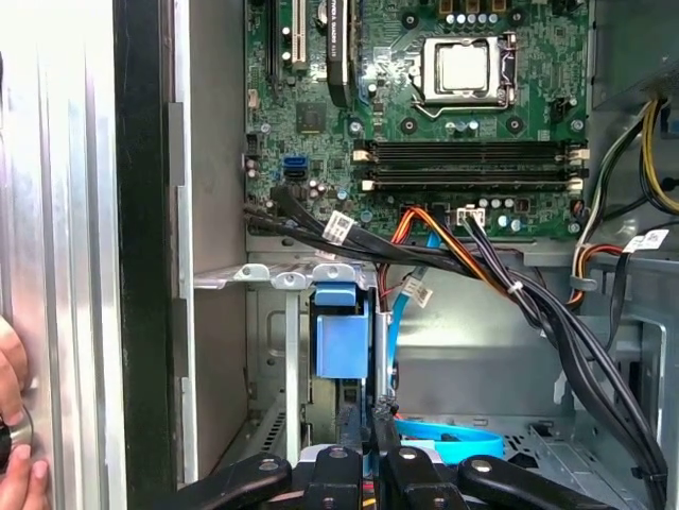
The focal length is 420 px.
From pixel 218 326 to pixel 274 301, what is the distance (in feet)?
0.24

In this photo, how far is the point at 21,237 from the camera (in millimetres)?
347

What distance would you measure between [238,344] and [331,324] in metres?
0.16

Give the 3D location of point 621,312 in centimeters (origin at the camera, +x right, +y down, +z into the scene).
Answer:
(16.0, 3.0, 23.7)

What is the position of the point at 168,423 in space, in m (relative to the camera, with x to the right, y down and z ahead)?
(-0.067, 0.064, 0.162)

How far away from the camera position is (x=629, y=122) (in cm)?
30.0

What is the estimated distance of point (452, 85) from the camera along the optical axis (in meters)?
0.29

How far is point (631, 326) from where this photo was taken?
304 millimetres

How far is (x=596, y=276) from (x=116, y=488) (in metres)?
0.41

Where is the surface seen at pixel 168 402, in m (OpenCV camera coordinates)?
(-0.067, 0.055, 0.163)

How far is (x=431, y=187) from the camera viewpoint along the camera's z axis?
0.29 metres

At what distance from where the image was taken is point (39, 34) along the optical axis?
0.34 metres

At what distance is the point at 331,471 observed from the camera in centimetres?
10.2

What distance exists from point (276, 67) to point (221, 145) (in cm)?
8.6

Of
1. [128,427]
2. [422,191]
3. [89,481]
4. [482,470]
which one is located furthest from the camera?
[89,481]

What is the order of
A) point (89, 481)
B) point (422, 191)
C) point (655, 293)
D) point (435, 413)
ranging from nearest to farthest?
1. point (655, 293)
2. point (422, 191)
3. point (435, 413)
4. point (89, 481)

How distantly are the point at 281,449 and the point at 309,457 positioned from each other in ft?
0.51

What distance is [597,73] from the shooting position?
0.30m

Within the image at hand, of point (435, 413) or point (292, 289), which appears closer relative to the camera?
point (292, 289)

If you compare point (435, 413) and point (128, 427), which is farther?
point (435, 413)

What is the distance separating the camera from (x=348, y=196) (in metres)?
0.31

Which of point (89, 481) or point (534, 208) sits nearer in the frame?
point (534, 208)

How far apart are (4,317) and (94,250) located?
0.10m
